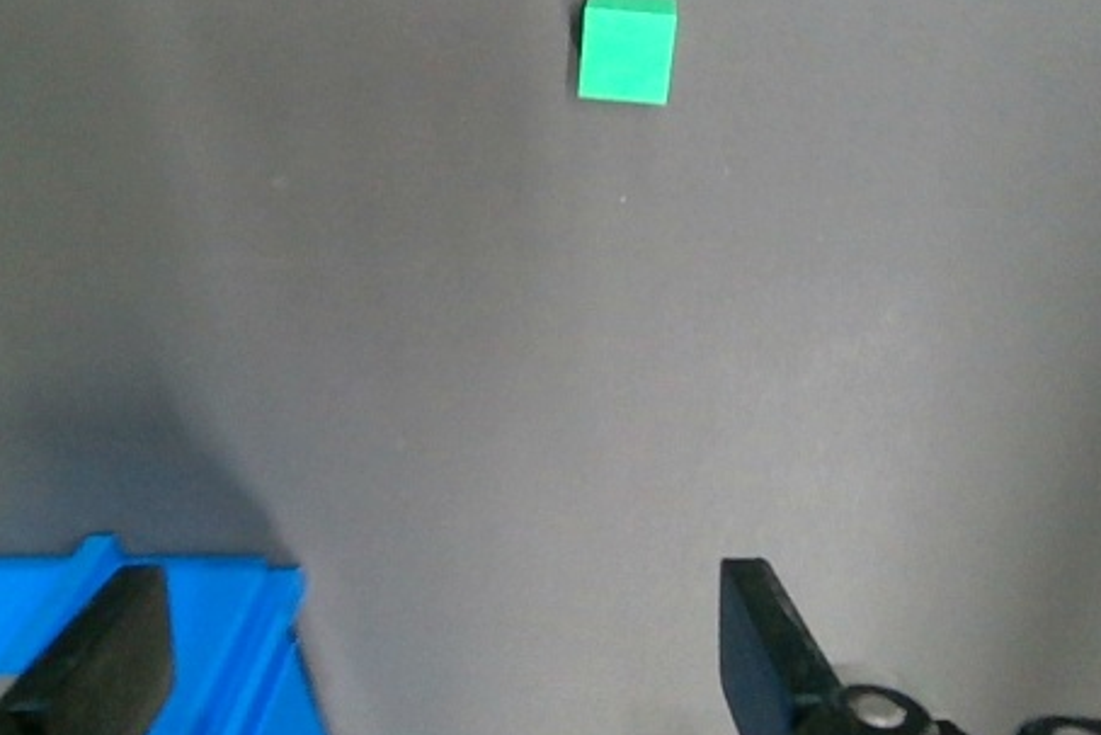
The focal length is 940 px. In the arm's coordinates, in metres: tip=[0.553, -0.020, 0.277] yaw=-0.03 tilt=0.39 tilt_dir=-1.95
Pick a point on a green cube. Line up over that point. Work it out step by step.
Green cube: at (631, 27)
Spot straight below the gripper: (569, 131)
Offset right in the image ≈ 0.026 m
Offset up in the image ≈ 0.053 m
Image right, in the arm's axes = (cos(yaw), sin(yaw)) = (cos(-0.03), sin(-0.03)) = (1.000, -0.030)
Image up, in the arm's axes = (-sin(yaw), cos(yaw)) = (0.030, 1.000)
Move = offset right × image right + offset up × image up = 0.026 × (1.000, -0.030) + 0.053 × (0.030, 1.000) = (0.028, 0.052) m
Target = tip + move = (0.553, -0.020) + (0.028, 0.052) = (0.581, 0.032) m
Distance to move = √(0.028² + 0.052²) = 0.059 m
Already lined up (within 0.02 m)? 0.059 ≥ 0.02, so no
